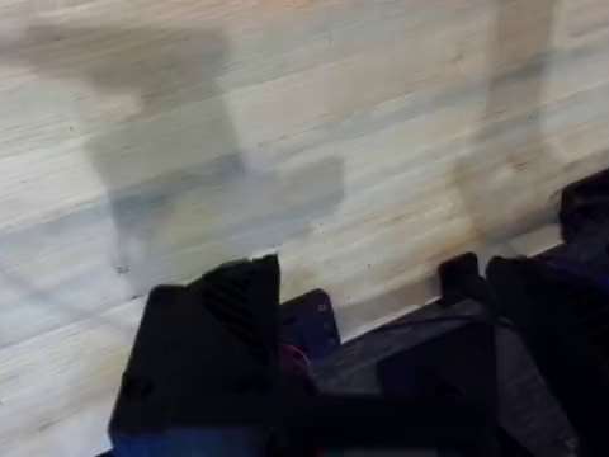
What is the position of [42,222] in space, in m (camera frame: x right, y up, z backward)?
(-0.197, 0.004, -0.338)

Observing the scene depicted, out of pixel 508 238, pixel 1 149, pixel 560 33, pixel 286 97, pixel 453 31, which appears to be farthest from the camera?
pixel 508 238

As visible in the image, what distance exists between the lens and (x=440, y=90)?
43.7cm

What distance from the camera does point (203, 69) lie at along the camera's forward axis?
35.2 centimetres

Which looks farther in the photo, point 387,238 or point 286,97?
point 387,238

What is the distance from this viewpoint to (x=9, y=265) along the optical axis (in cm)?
33.7

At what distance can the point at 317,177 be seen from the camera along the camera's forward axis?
414 mm

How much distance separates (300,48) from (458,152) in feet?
0.630

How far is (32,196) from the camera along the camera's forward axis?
0.331 metres

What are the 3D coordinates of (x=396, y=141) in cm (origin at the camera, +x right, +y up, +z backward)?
(8.5, 8.0, -43.5)

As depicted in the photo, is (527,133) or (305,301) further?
(527,133)

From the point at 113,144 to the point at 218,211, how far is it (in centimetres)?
9.8

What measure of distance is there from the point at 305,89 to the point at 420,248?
0.203m

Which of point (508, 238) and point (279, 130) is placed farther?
point (508, 238)

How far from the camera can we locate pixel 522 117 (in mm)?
482

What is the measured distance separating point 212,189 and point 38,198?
0.130 m

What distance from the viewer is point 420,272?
48.9 cm

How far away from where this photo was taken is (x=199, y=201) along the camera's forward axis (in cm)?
37.9

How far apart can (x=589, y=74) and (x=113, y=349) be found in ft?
1.777

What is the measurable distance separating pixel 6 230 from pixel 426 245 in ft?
1.240

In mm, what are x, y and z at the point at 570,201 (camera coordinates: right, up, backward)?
(294, 30, -530)

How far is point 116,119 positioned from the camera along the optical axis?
1.110 ft

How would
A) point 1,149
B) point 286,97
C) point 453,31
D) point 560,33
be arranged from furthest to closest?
point 560,33, point 453,31, point 286,97, point 1,149
